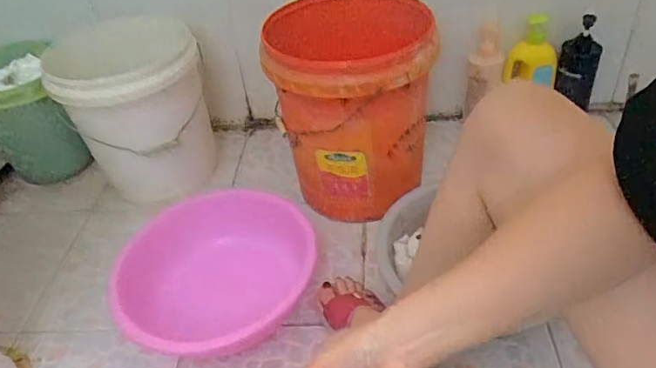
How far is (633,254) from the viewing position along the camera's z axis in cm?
38.0

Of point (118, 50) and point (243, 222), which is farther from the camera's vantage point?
point (118, 50)

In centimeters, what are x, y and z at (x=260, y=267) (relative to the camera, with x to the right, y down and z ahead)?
(-11.7, 14.7, 91.6)

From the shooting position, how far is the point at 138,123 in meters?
0.94

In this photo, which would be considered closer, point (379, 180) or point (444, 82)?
point (379, 180)

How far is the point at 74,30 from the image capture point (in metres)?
1.11

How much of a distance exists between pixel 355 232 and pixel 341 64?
376 mm

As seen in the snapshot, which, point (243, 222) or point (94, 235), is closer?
point (243, 222)

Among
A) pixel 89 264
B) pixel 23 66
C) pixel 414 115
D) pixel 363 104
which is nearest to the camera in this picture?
pixel 363 104

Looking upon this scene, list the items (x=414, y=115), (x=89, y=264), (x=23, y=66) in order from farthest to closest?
(x=23, y=66) > (x=89, y=264) > (x=414, y=115)

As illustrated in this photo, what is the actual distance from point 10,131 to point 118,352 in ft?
1.73

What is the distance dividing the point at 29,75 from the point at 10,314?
50.8cm

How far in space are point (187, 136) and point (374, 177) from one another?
0.37m

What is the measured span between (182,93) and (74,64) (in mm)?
424

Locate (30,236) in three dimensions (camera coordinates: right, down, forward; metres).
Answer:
(-0.593, 0.103, 1.059)

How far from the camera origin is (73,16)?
1.07m

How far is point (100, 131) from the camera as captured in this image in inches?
37.17

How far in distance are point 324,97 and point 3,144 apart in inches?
28.68

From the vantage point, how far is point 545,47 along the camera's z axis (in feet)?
3.44

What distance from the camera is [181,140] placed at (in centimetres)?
100.7

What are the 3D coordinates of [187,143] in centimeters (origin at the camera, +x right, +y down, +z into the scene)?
(-27.6, -8.0, 102.2)

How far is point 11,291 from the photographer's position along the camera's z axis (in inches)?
37.84

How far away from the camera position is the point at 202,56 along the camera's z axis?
1.12m
